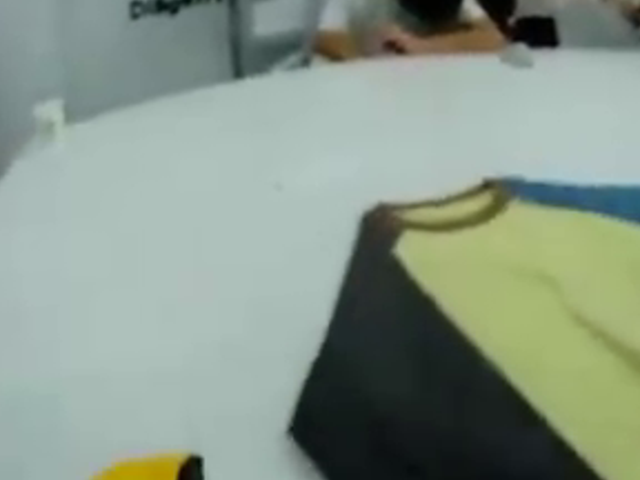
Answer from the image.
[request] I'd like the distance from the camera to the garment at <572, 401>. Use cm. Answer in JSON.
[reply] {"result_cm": 24.2}
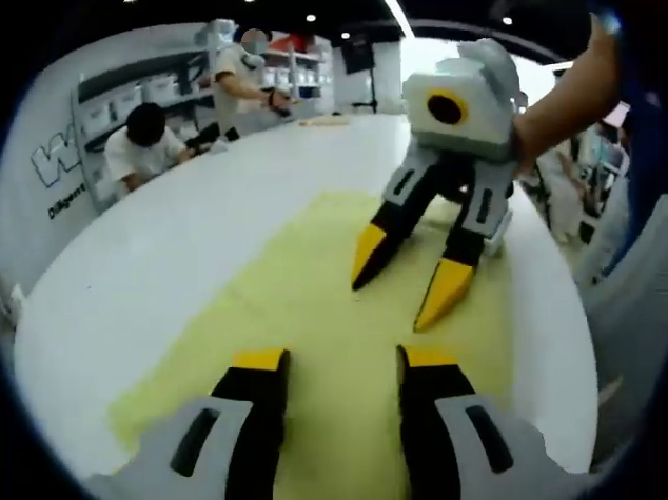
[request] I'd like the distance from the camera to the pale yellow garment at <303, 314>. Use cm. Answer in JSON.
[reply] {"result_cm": 16.0}
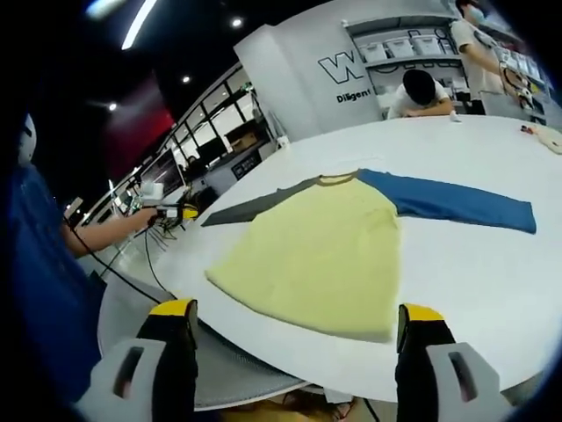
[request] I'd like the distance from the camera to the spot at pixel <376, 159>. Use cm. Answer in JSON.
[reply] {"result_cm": 51.2}
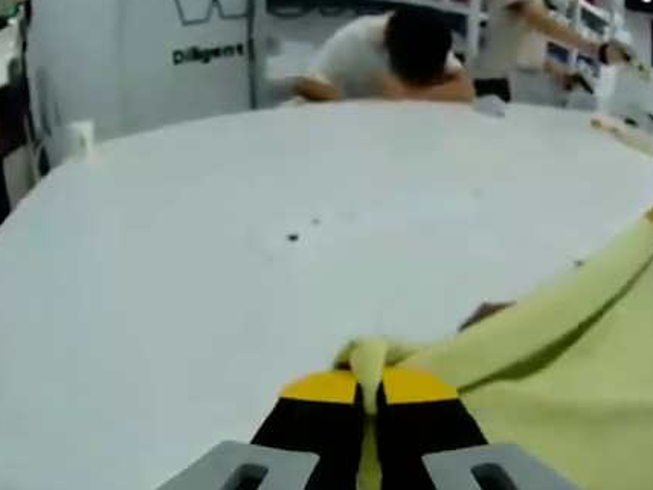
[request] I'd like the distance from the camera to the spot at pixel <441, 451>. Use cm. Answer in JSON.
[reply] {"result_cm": 6.1}
